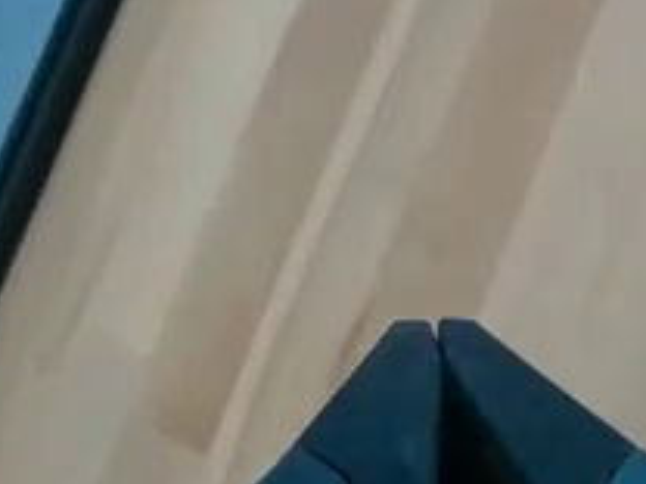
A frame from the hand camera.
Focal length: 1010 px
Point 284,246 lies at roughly 18.7in from the camera.
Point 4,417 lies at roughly 20.4in from the camera.
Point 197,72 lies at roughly 20.0in from the camera.
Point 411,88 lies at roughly 18.2in from the camera.
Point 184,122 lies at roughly 19.9in from the camera.
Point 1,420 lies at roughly 20.4in from the camera.
